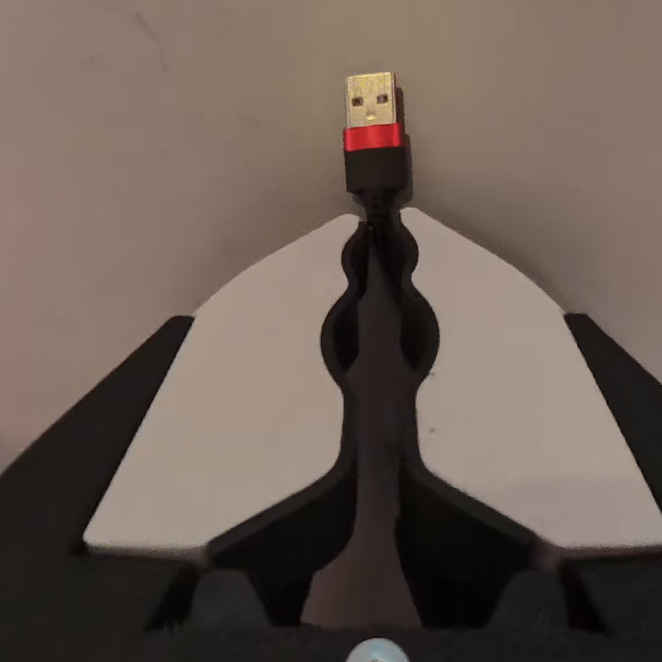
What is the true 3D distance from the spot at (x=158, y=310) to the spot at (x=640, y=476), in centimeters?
roughly 12.6 centimeters
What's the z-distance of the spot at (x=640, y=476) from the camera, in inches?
Close to 2.7 inches.
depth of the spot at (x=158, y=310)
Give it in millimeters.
Roughly 162 millimeters.
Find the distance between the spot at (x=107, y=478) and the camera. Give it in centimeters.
Roughly 7.5 centimeters from the viewpoint.
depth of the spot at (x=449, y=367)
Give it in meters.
0.085 meters.
